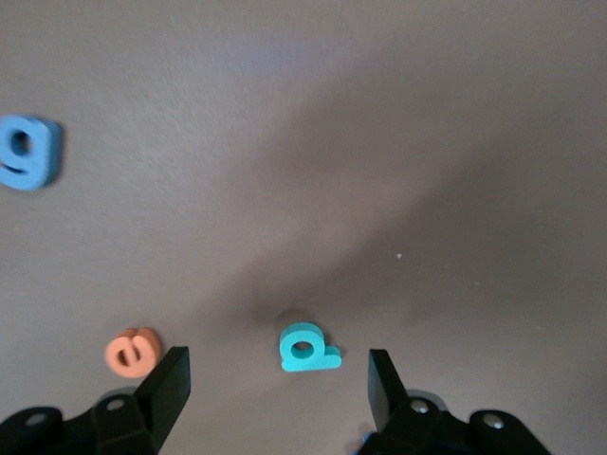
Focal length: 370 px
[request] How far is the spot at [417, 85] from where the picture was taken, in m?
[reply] Close to 0.167m.
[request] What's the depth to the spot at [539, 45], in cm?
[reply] Depth: 16.3cm.
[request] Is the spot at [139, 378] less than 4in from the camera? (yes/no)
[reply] No.
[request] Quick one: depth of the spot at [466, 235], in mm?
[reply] The camera is 185mm from the spot at [466, 235].
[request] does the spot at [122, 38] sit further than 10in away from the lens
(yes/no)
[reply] No.
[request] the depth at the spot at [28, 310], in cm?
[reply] Its depth is about 19.1cm.
